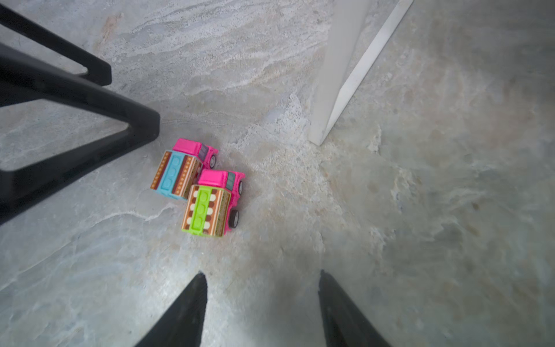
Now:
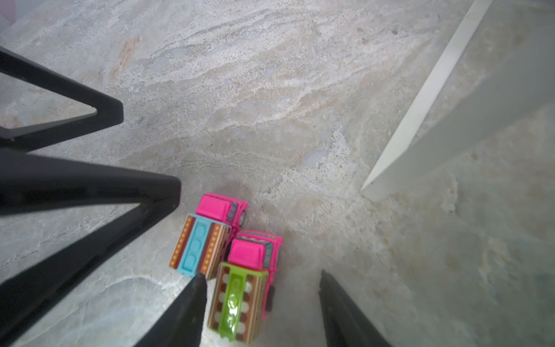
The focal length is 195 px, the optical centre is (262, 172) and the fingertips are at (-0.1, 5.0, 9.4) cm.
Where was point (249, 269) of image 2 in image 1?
[214, 186]
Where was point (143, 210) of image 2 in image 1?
[129, 130]
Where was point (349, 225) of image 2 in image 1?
[299, 165]
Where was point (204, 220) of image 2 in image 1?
[179, 153]
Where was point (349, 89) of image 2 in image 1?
[304, 60]
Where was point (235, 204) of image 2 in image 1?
[206, 147]
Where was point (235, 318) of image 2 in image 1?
[202, 219]
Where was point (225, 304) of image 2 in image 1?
[195, 211]
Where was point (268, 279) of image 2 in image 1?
[231, 199]
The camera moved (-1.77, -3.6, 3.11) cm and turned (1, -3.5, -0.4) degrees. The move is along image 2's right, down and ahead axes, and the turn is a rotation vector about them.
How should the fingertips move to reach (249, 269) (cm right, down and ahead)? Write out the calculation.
Same point in image 1: (214, 186)
Lens distortion: small
With the camera's turn undone = (214, 186) rotated by (-1, 3.5, 0.4) degrees = (226, 189)
Parallax in y = 189 - 269 = -80 px
Pixels from centre = 189 - 172 = 17 px
Depth = (focal length * move down - pixels from centre * move ahead) / parallax = (195 * (-3.6) - 17 * 3.11) / (-80) = (-702 - 52.87) / (-80) = -754.87 / (-80) = 9.4 cm
Right of the camera ~ -0.6 cm
Down from the camera ~ 4.4 cm
From the fingertips = (right, down, depth) - fingertips = (-0.6, 4.4, 9.4) - (-0.1, 5.0, 9.4) = (-0.5, -0.6, 0.0) cm
Between the fingers? yes
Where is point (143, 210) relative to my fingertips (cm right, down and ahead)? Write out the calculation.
Same point in image 1: (129, 130)
Lens distortion: small, but non-square pixels can throw off triangulation
Depth ~ 7.8 cm
Right of the camera = (x - centre x) * depth / focal length = (143 - 262) * 7.8 / 195 = -4.8 cm
Down from the camera = (y - centre y) * depth / focal length = (210 - 172) * 7.8 / 195 = 1.5 cm
From the fingertips = (right, down, depth) - fingertips = (-4.8, 1.5, 7.8) - (-0.1, 5.0, 9.4) = (-4.7, -3.5, -1.6) cm
Between the fingers? no
